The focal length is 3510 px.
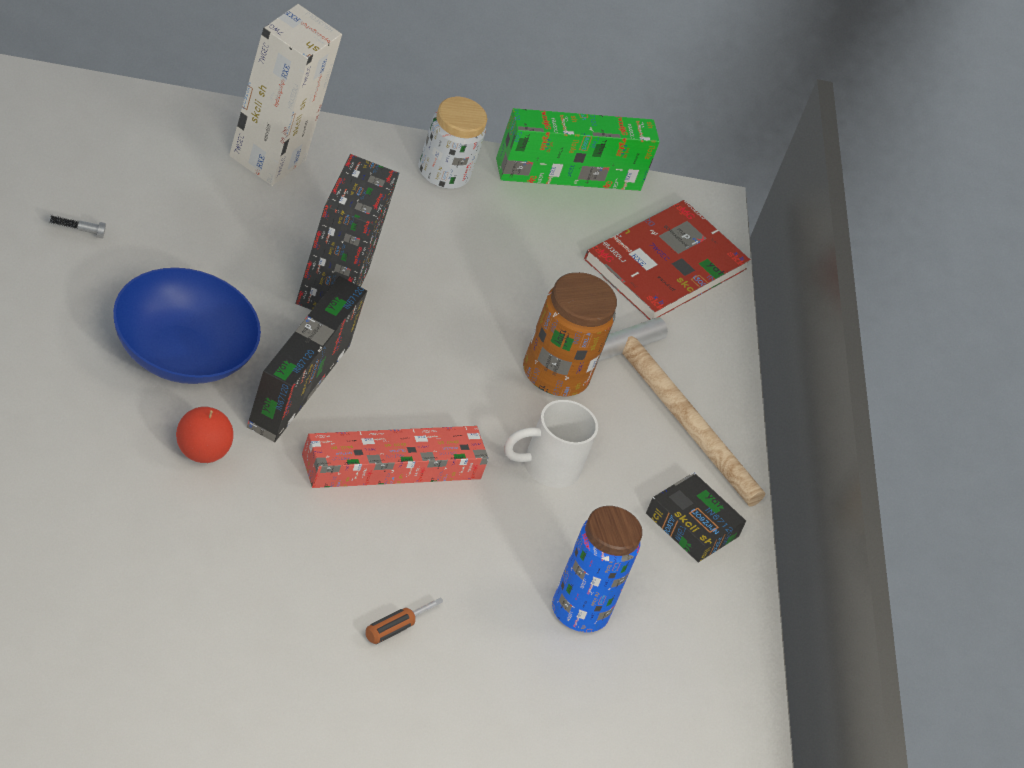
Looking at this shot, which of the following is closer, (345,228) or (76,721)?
(76,721)

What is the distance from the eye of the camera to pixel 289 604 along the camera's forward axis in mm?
3774

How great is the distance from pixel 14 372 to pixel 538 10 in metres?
2.298

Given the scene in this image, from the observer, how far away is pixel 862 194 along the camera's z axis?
5.915 meters

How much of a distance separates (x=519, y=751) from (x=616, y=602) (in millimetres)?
220

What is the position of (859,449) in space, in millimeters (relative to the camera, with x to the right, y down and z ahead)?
(385, 73, 3885)

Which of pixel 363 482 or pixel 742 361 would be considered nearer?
pixel 363 482

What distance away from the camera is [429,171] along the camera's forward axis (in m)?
4.261

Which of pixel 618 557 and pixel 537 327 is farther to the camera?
pixel 537 327

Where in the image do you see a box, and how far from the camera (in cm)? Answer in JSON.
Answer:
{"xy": [394, 456], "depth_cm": 390.6}

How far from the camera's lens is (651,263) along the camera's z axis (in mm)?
4254

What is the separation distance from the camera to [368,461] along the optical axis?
12.768ft

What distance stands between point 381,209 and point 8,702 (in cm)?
75.0

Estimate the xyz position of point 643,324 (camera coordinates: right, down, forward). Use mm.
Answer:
(156, -71, 4166)

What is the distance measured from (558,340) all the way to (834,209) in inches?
15.15

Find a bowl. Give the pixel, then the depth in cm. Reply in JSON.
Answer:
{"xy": [186, 325], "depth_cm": 400.8}

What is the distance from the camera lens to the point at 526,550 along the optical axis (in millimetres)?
3912

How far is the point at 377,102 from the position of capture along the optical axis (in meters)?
5.765

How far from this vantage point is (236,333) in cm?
400.0
